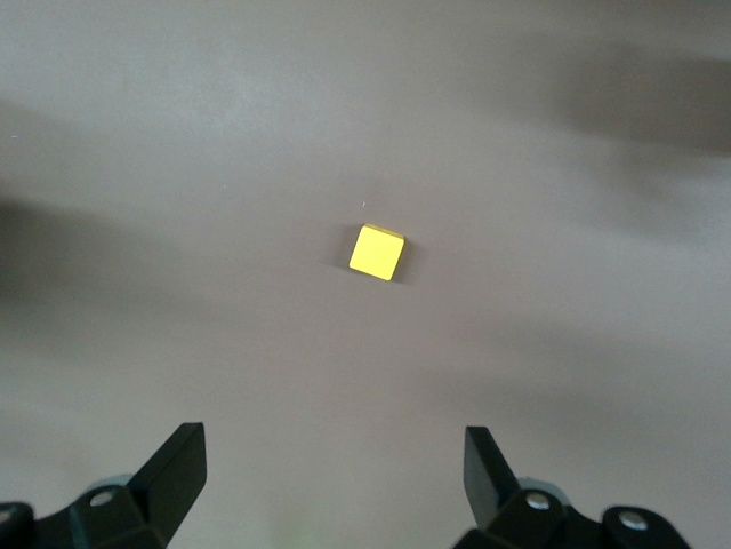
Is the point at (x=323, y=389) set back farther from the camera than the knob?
This photo doesn't show any knob.
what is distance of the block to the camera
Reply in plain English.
Along the camera's viewing axis, the block is 49.0 centimeters out.
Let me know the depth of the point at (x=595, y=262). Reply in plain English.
Measured from the camera, the point at (x=595, y=262) is 51.8 centimeters away.
